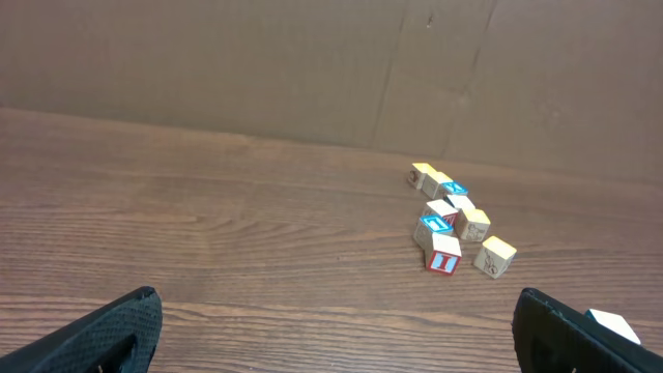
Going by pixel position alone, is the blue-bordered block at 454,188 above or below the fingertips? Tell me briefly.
In the camera image, the blue-bordered block at 454,188 is above the fingertips.
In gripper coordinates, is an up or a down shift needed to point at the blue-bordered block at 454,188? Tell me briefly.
Shift down.
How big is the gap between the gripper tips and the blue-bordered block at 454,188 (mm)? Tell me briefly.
428 mm from the fingertips.
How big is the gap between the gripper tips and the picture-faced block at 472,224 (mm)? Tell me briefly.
365 mm from the fingertips.
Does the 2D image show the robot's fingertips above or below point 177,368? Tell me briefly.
The robot's fingertips appear above point 177,368 in the 2D image.
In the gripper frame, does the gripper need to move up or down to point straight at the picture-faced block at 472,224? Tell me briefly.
Shift down.
